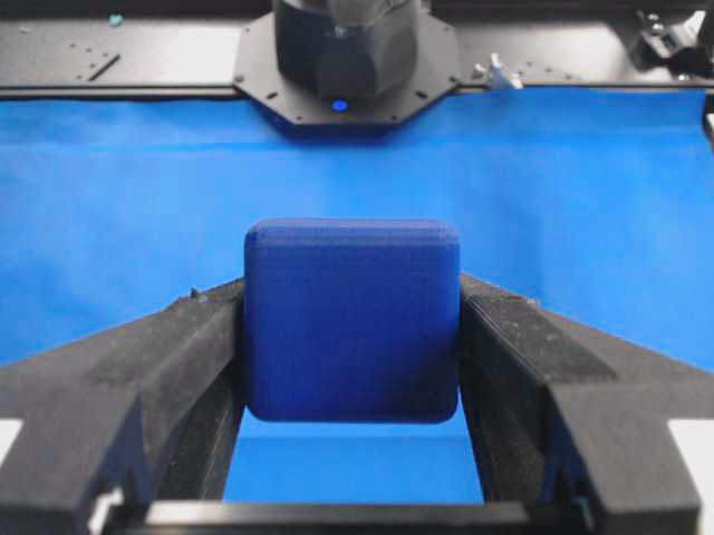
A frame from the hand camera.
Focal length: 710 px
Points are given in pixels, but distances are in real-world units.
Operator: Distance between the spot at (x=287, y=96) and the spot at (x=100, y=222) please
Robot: about 18.2 cm
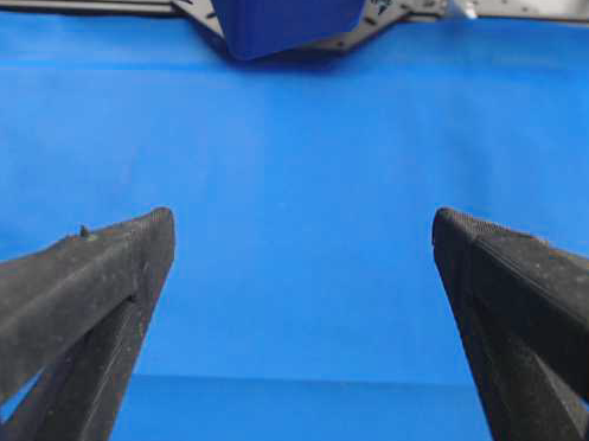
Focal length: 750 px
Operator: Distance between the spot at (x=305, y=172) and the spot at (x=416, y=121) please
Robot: about 9.8 cm
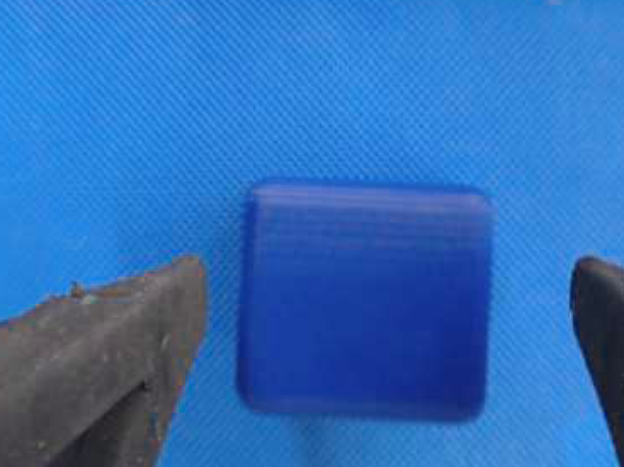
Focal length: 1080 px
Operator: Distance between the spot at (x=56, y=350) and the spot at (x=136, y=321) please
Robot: about 1.9 cm
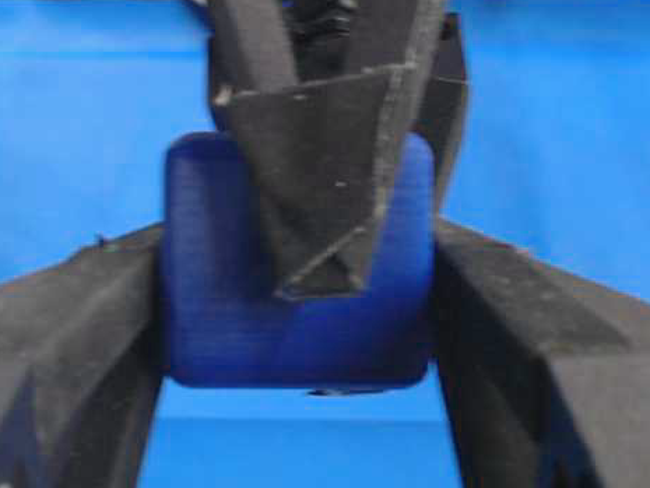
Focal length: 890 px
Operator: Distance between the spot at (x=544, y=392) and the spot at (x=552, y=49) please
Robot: about 52.8 cm
